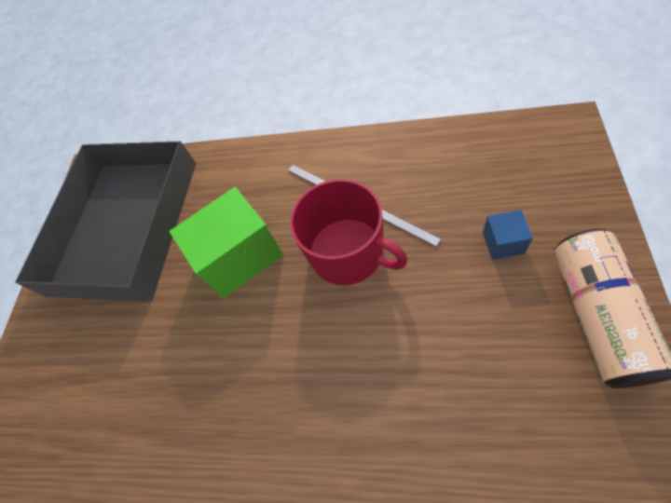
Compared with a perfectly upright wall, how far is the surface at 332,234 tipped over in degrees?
90 degrees.
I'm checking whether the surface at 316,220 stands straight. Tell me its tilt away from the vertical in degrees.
4 degrees.
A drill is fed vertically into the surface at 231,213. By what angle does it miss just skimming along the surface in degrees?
90 degrees.
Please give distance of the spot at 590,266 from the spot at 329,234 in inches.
10.2in.
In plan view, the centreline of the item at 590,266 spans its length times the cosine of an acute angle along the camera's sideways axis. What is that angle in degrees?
85 degrees.
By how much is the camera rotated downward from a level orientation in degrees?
61 degrees.
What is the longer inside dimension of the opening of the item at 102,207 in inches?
7.8in.
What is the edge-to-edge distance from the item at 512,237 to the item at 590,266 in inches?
0.9in.
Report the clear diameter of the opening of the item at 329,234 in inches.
3.4in.
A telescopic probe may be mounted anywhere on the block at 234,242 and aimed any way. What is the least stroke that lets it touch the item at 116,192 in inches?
1.7in.
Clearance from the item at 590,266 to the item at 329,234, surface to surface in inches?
5.6in.
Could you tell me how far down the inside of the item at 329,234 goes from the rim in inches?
2.8in.
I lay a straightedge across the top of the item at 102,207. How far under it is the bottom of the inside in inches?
1.7in.
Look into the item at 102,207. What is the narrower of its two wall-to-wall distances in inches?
5.6in.
